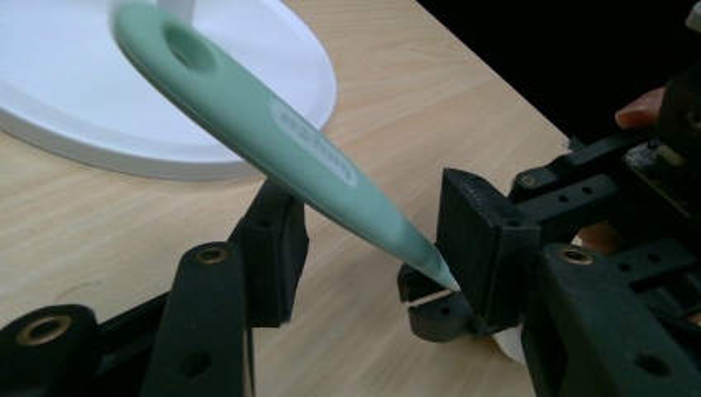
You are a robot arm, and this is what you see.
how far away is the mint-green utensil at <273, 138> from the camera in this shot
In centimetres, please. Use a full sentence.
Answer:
In this image, the depth of the mint-green utensil at <273, 138> is roughly 6.4 centimetres.
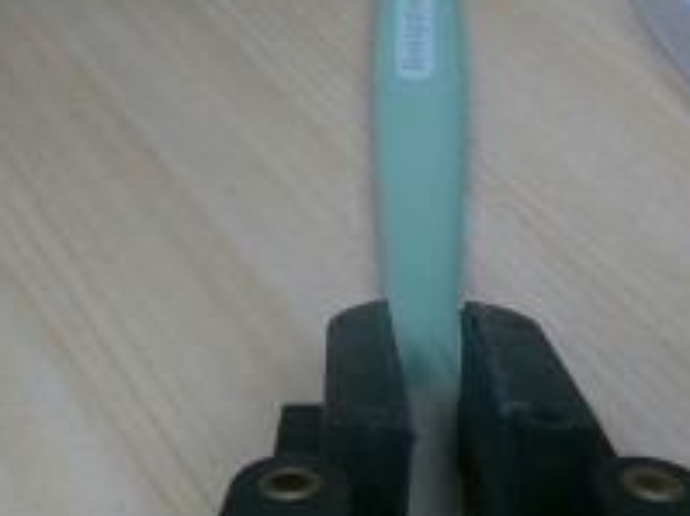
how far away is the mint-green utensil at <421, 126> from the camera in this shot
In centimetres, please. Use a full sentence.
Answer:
In this image, the depth of the mint-green utensil at <421, 126> is roughly 12.1 centimetres.
